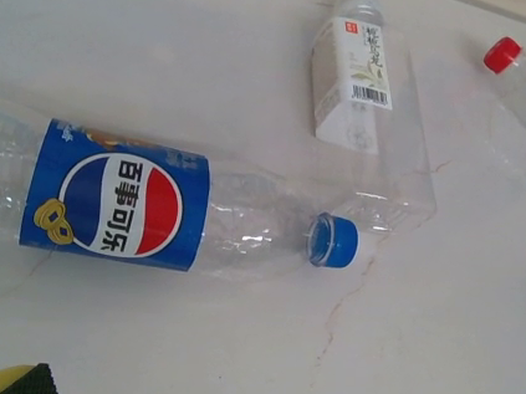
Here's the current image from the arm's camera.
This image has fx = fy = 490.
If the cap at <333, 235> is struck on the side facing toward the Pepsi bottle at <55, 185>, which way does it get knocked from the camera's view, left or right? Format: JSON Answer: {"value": "right"}
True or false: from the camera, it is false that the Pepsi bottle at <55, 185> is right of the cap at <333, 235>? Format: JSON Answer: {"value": "true"}
